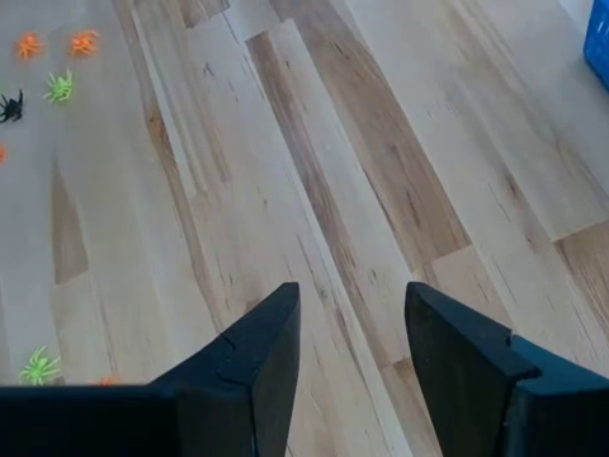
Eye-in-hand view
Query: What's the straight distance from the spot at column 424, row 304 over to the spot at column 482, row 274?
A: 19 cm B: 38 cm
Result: A
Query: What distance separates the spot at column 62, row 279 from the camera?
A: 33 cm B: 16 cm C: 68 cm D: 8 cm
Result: A
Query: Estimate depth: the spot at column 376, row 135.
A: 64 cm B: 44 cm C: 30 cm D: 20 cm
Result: C
